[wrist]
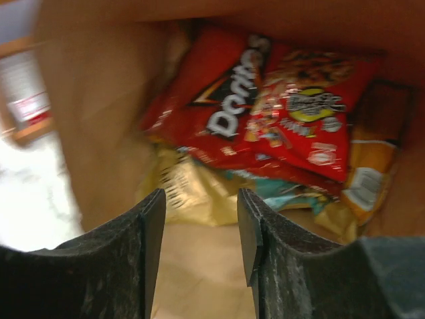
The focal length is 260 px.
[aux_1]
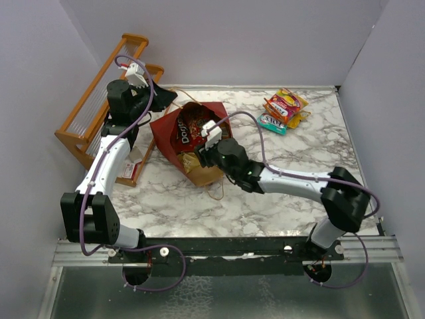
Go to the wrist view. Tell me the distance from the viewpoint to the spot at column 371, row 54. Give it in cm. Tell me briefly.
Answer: Estimated at 25.7 cm.
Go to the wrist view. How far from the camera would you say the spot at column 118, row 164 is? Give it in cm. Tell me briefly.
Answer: 27.1 cm from the camera.
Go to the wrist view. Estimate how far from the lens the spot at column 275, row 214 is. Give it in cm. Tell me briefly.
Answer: About 10.2 cm.
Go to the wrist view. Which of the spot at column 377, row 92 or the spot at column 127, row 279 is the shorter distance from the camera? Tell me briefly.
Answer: Pretty sure it's the spot at column 127, row 279.
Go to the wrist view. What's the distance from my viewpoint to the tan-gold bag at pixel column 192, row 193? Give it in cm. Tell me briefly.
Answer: Depth: 28.0 cm.
